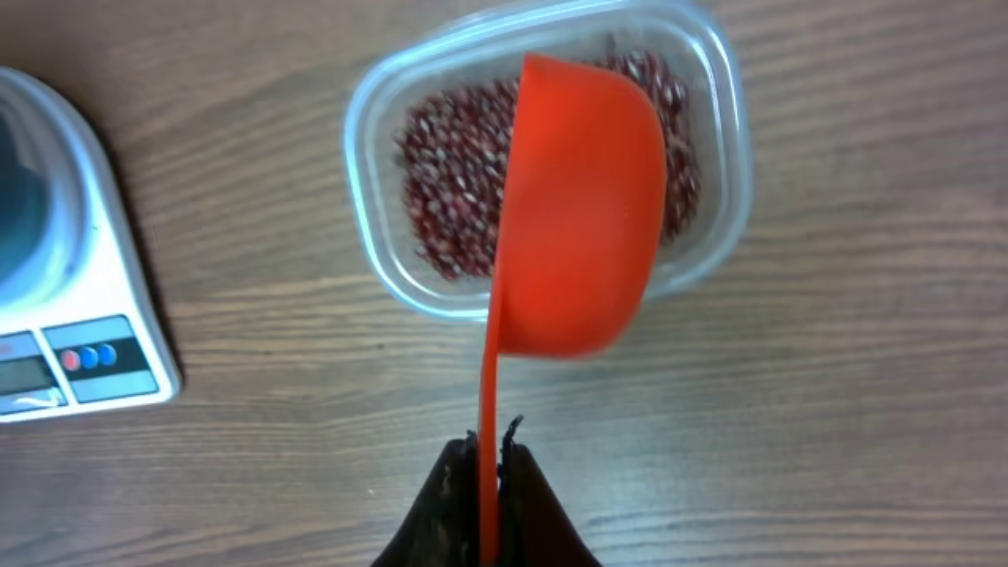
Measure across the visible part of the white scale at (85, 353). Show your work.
Actual span ≈ 18.2 cm
Edge pixels: (89, 129), (89, 411)
Span in pixels = 411 − 129 = 282 px
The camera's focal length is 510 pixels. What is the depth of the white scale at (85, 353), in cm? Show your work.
Depth = focal length × actual span / span in pixels = 510 × 18.2 / 282 = 32.9 cm
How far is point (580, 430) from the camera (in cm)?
29.5
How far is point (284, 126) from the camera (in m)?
0.29
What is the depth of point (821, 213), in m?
0.25
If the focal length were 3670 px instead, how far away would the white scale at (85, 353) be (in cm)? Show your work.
Depth = focal length × actual span / span in pixels = 3670 × 18.2 / 282 = 236.9 cm
